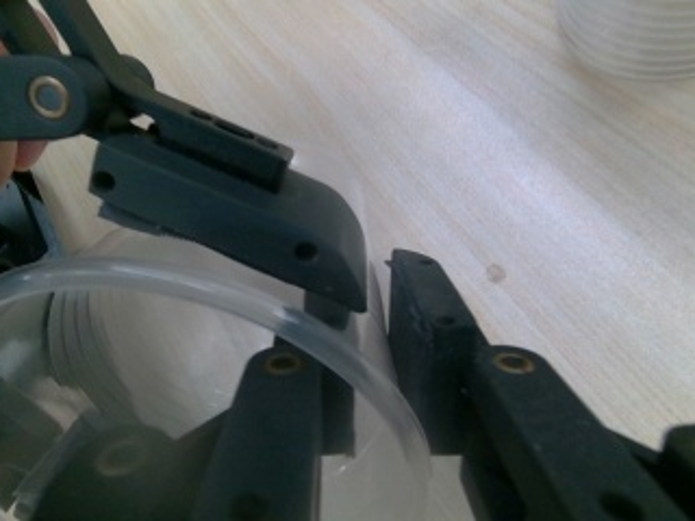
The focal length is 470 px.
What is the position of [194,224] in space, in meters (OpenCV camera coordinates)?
(-0.020, -0.005, 0.061)

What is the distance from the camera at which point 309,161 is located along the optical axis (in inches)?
7.72

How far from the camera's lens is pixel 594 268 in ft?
0.494

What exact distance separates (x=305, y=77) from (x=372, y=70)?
0.103 ft

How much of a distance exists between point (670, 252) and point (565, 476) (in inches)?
4.82

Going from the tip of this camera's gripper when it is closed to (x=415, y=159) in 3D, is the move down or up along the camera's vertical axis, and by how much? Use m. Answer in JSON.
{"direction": "up", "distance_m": 0.045}

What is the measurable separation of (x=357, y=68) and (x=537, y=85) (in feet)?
0.235

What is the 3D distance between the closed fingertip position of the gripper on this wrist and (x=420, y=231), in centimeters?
6.7

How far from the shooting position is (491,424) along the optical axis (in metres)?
0.063

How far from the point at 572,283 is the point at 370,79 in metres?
0.111

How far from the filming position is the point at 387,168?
18.3cm

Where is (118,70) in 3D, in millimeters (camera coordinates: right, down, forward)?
(-32, -27, 65)

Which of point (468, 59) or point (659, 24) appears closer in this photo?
point (659, 24)

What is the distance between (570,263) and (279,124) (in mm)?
129

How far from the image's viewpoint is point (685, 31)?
0.448 ft

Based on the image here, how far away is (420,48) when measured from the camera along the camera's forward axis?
0.189 m

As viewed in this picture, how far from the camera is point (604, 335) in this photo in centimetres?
14.6

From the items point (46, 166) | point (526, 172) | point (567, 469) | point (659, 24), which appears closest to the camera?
point (567, 469)

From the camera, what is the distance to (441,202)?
17.2 centimetres

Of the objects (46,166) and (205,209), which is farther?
(46,166)

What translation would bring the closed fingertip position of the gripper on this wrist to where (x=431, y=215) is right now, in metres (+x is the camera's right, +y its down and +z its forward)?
(0.026, -0.023, 0.060)

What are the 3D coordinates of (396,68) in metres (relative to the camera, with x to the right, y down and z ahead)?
(0.020, -0.078, 0.191)

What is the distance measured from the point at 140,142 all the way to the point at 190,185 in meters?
0.011

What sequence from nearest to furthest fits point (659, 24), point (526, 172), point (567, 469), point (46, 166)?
1. point (567, 469)
2. point (659, 24)
3. point (526, 172)
4. point (46, 166)

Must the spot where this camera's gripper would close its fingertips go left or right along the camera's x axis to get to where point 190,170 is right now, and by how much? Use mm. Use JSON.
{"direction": "left", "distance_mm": 25}

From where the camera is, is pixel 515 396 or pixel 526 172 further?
pixel 526 172

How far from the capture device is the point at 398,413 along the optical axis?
75mm
